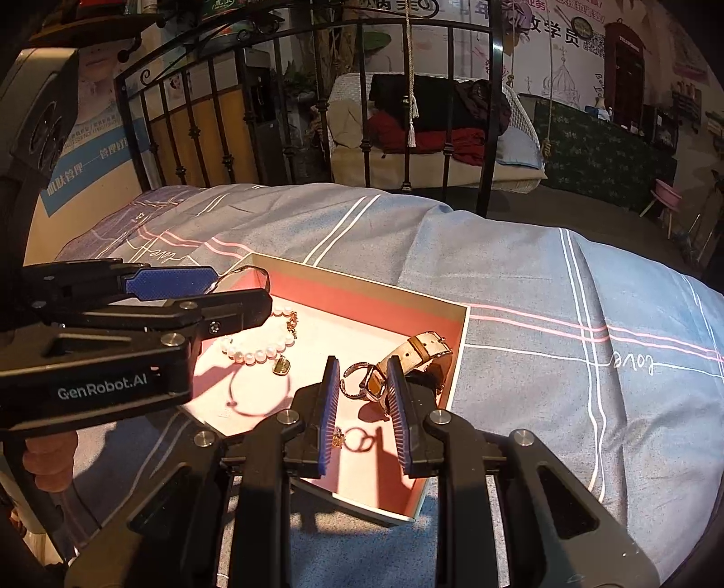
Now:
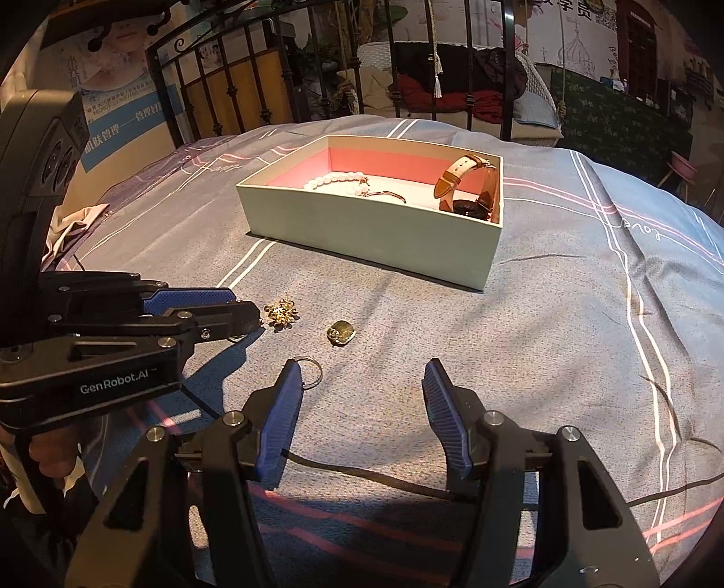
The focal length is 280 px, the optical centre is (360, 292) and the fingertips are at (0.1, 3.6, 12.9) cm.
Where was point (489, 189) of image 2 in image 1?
[442, 364]
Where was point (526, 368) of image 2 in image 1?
out of view
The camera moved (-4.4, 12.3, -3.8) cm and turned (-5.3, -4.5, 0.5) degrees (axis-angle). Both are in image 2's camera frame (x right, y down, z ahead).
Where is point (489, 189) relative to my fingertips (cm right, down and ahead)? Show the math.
In image 1: (442, 364)
Lens distortion: too large to triangulate
Depth by eye ~ 21.7 cm
Right of the camera ~ 11.4 cm
Down from the camera ~ -9.2 cm
From the fingertips = (right, down, depth) - fingertips = (11.4, -9.2, 21.7) - (0.1, 3.6, 12.9) = (11.3, -12.8, 8.8) cm
If I closed now, would that point be between the fingertips? no
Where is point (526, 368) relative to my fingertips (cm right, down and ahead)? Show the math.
In image 1: out of view, so can't triangulate
Depth by eye ~ 11.7 cm
Right of the camera ~ 8.2 cm
Down from the camera ~ 3.8 cm
From the fingertips = (right, down, depth) - fingertips = (8.2, 3.8, 11.7) - (0.1, 3.6, 12.9) = (8.1, 0.2, -1.2) cm
If I closed now, would that point be between the fingertips? no
